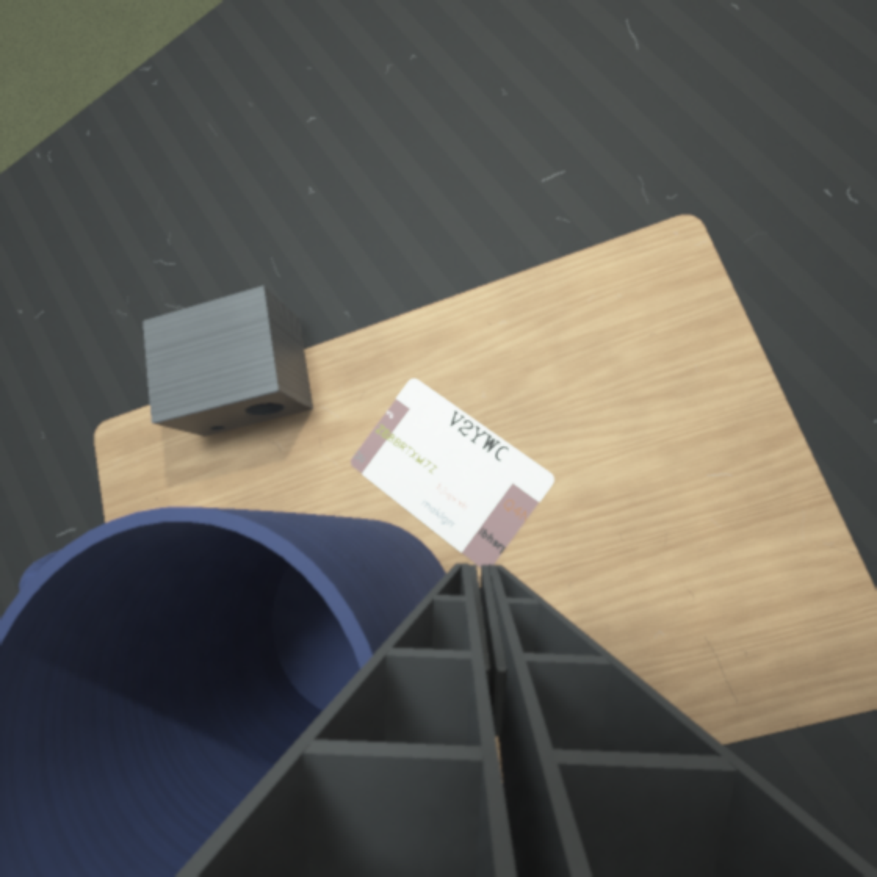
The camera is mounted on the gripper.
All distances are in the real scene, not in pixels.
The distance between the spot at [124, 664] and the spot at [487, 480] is 150 mm.
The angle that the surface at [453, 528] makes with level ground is 0°.
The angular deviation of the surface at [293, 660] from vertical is 90°.
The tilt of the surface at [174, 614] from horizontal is 88°.
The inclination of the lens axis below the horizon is 77°.
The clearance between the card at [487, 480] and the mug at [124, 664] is 8 mm.
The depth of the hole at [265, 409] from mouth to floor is 5 mm.
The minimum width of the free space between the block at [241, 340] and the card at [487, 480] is 33 mm.
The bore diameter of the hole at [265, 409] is 18 mm.
